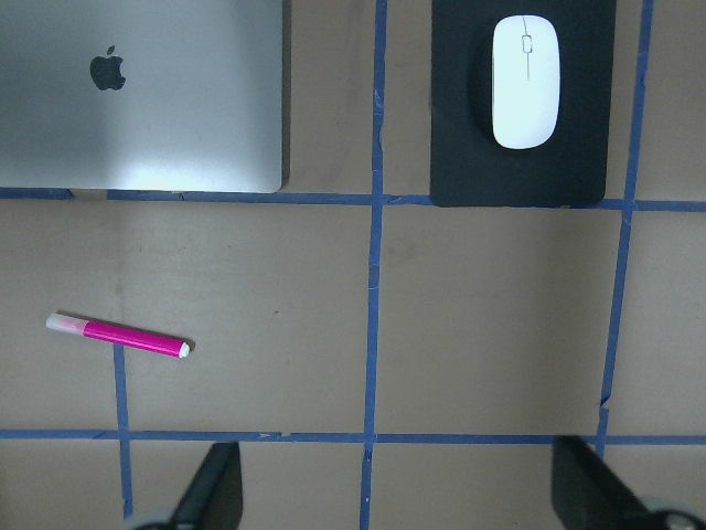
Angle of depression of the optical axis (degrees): 80
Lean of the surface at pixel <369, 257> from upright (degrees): 90
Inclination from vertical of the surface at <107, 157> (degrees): 89
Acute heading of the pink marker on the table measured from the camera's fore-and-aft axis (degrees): 72
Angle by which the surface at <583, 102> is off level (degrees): 0
